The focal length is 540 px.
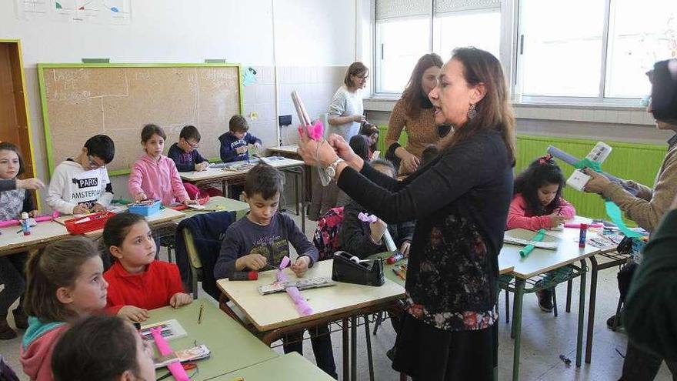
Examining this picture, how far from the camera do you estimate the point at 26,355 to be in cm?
160

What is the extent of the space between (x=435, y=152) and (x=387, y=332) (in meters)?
1.25

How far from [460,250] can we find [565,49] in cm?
473

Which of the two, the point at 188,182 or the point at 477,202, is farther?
the point at 188,182

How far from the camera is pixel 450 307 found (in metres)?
1.58

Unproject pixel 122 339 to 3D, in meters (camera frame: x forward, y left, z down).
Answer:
(1.19, 0.47, 0.32)

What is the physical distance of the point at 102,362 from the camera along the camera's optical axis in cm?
114

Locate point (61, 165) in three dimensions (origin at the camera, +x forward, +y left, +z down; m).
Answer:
(3.86, 1.96, -0.17)

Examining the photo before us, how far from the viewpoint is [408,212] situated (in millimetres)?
1436

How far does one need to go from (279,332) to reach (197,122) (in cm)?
458

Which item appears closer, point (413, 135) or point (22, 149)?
point (413, 135)

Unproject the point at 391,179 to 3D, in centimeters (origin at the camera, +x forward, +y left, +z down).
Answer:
(177, -17, -4)

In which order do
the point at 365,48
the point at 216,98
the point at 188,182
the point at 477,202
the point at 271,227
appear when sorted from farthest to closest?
the point at 365,48 > the point at 216,98 > the point at 188,182 > the point at 271,227 > the point at 477,202

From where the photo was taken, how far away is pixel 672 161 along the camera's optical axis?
2.05m

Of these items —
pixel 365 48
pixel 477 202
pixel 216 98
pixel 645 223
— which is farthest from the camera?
pixel 365 48

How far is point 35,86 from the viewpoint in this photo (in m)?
4.98

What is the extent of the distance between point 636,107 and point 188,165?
13.7 ft

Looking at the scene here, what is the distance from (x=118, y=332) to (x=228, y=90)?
17.5 feet

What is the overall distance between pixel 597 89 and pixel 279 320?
15.2 feet

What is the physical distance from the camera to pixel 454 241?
1544mm

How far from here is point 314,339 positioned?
2.59 metres

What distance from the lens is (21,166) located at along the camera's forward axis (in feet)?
12.2

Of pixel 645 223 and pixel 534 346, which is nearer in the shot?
pixel 645 223
